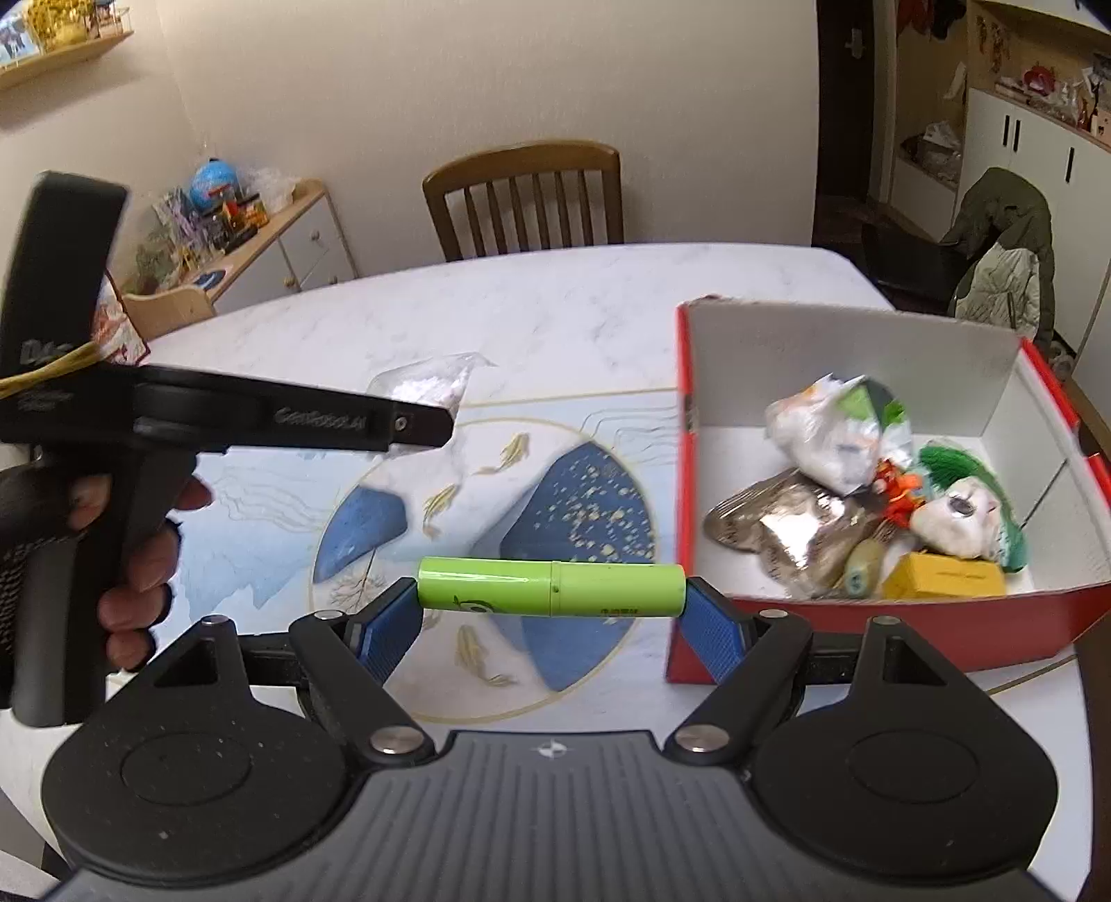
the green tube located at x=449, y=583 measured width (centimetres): 1.5
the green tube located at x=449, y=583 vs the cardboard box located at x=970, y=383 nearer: green tube
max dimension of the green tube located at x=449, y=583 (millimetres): 71
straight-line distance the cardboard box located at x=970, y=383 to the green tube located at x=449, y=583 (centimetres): 39.9
